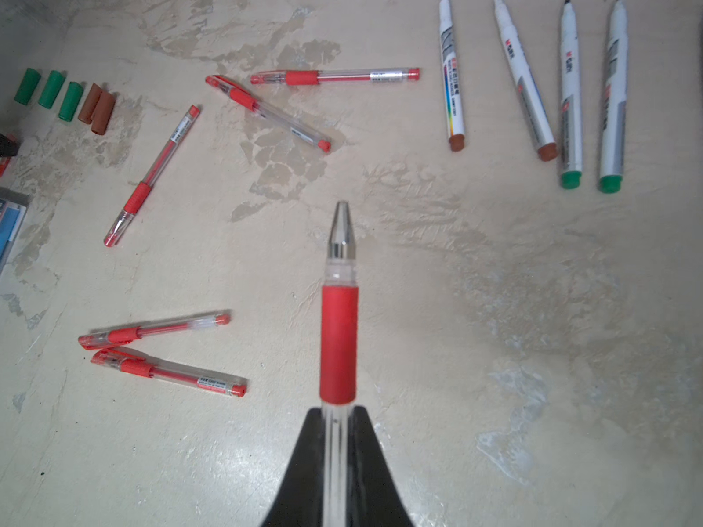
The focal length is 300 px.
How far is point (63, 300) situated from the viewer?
10.96 inches

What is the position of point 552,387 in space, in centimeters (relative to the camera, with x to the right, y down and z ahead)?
(12.0, 6.9, 18.5)

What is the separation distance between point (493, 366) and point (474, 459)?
0.174 ft

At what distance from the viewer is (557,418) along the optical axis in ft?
0.595

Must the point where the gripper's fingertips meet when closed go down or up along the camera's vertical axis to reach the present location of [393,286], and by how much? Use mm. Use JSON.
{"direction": "up", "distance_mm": 35}

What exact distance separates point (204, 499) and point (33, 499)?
0.173m

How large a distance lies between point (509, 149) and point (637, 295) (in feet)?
0.371

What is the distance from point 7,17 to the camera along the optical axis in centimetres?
40.5

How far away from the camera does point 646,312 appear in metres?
0.182

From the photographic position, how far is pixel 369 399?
0.204 metres

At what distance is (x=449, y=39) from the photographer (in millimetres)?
232

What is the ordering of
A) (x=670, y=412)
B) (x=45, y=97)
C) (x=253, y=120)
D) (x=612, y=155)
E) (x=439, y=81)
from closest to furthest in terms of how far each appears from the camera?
(x=670, y=412) → (x=612, y=155) → (x=439, y=81) → (x=253, y=120) → (x=45, y=97)

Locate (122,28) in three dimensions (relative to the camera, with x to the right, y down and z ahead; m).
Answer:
(-0.276, -0.263, 0.338)

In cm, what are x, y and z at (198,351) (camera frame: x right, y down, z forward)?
(-12.6, 6.7, 23.8)

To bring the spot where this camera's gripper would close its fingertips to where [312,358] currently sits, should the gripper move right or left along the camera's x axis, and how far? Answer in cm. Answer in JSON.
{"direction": "left", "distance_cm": 2.5}

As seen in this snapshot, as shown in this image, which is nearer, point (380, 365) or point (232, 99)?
point (380, 365)

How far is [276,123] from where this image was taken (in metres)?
0.259

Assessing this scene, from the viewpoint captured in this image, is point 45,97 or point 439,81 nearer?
point 439,81

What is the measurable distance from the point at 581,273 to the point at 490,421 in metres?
0.103

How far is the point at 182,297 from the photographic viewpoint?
0.820ft

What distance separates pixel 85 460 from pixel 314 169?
30.2 cm

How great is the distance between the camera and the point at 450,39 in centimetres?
23.2

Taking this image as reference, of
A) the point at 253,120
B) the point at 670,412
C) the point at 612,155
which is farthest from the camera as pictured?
the point at 253,120

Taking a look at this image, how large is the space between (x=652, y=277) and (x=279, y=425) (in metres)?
0.252

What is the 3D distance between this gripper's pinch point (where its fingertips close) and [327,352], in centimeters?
2.9

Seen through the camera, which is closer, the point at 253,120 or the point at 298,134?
the point at 298,134

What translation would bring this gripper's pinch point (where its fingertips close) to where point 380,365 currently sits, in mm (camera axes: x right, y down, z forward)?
(24, 15, 111)
